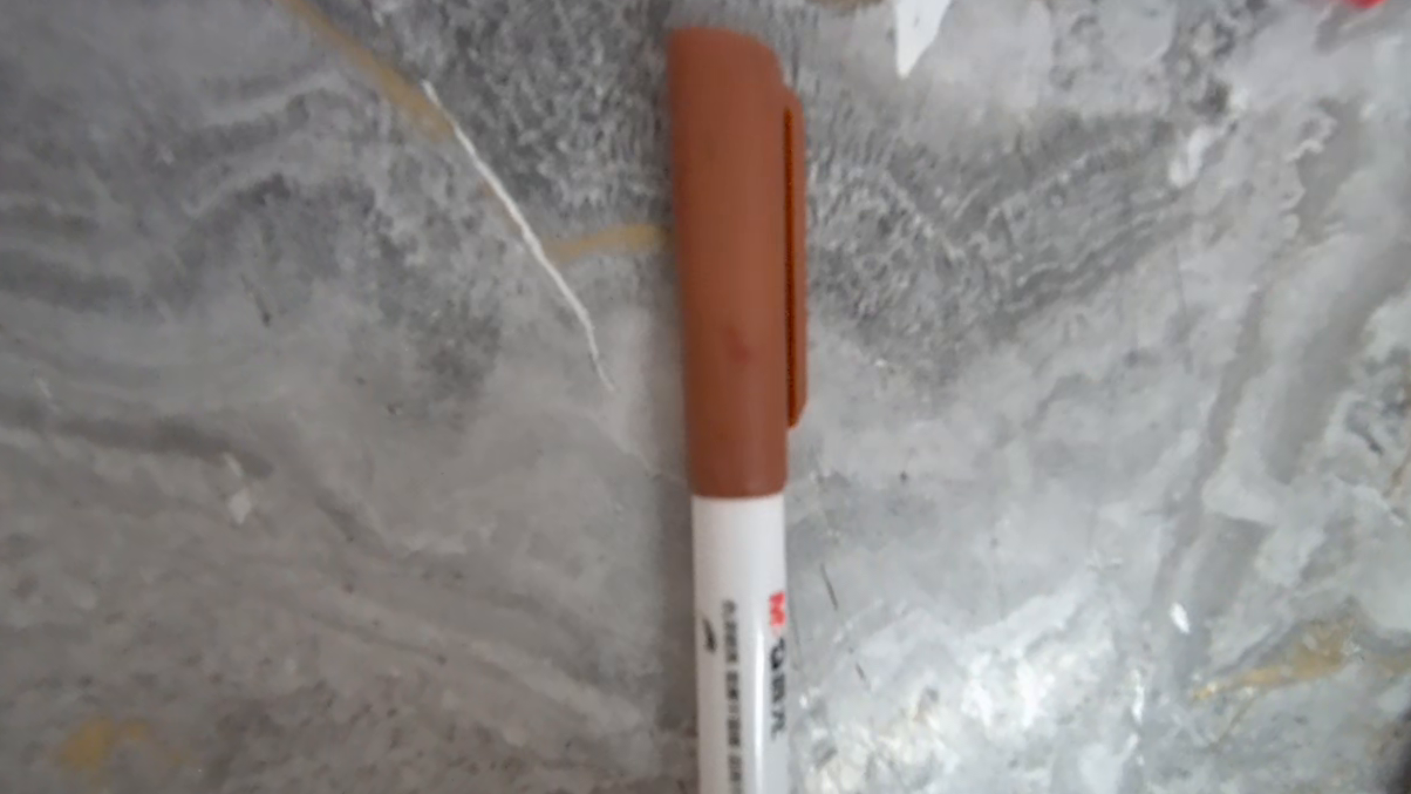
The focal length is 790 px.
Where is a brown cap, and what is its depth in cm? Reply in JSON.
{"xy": [738, 123], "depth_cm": 7.8}
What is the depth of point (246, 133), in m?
0.08
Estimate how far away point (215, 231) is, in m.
0.08
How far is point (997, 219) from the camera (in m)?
0.09
